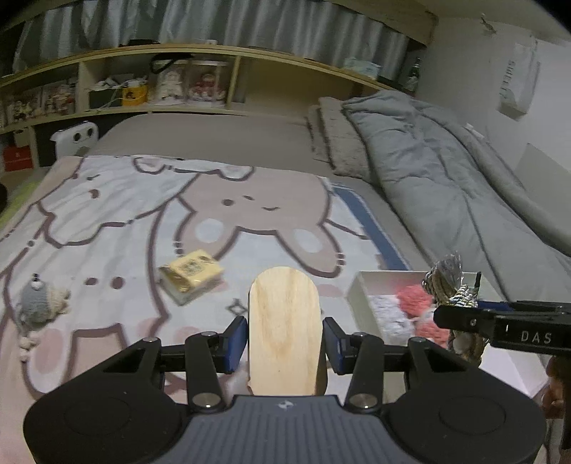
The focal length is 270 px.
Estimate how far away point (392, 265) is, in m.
0.475
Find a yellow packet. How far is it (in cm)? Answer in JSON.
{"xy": [193, 275], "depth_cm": 31.9}
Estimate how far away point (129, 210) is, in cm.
41.4
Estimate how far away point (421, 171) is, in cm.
65.5
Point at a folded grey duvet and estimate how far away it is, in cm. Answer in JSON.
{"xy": [445, 171], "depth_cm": 66.0}
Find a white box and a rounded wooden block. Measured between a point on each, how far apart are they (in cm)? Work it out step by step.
White box: pixel (360, 296), depth ≈ 34.8 cm
Rounded wooden block: pixel (284, 331), depth ≈ 13.9 cm
Offset across the image ≈ 10.2 cm
Depth offset = 34.8 - 13.9 = 20.9 cm
Straight-line distance = √(offset across the image² + depth offset²) = √(10.2² + 20.9²) = 23.3 cm
